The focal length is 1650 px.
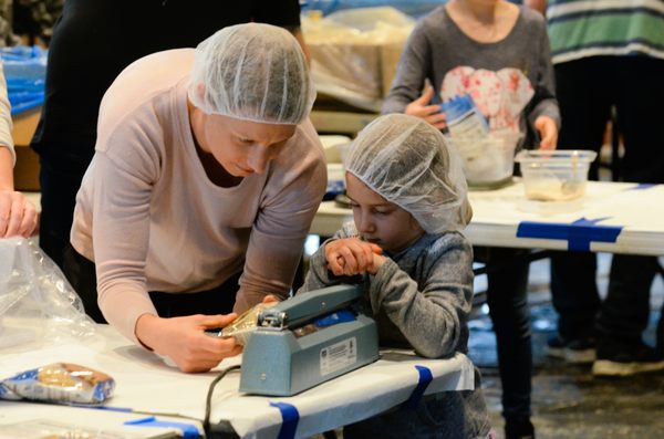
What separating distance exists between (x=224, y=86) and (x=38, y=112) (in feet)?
7.18

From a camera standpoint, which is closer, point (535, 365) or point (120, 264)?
point (120, 264)

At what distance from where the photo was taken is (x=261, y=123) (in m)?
2.76

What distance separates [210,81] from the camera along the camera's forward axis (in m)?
2.73

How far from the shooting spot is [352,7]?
7016 millimetres

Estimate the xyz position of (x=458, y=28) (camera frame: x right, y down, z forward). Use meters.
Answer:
(0.36, -0.55, 4.73)

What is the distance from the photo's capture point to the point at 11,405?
247 cm

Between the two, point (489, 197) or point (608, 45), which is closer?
point (489, 197)

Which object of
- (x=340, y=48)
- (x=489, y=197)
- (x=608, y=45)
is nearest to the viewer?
(x=489, y=197)

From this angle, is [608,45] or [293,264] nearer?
[293,264]

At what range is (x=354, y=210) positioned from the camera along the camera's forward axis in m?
2.98

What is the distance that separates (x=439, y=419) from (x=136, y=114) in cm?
75

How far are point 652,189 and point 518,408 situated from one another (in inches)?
28.3

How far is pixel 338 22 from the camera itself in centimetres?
690

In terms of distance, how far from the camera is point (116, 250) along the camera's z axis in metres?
2.86

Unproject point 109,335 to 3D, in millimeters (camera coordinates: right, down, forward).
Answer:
(-410, 214, 3031)

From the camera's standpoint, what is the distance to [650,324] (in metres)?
6.68

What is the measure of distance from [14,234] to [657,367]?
346cm

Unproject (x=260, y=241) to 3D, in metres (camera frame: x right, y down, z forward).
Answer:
(-0.13, 0.04, 3.08)

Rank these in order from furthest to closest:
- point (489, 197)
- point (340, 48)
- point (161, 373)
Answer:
1. point (340, 48)
2. point (489, 197)
3. point (161, 373)

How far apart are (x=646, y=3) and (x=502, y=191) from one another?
3.83 feet

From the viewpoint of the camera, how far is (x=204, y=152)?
2.94 meters

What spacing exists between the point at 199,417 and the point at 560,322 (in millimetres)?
4279
